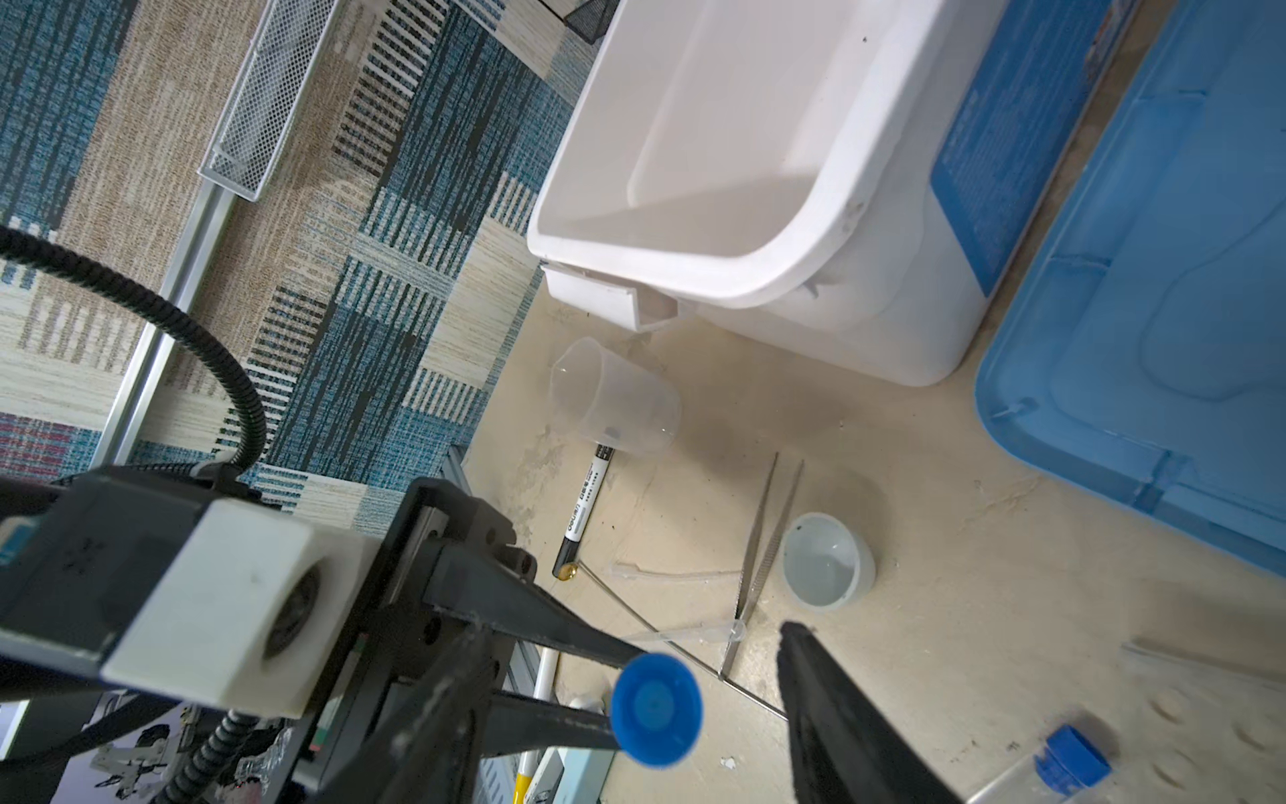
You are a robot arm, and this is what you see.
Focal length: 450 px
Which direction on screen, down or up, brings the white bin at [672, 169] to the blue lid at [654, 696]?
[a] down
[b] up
a
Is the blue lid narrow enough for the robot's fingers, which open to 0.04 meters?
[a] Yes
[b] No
a
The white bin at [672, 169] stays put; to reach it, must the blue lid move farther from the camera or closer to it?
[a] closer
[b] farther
b
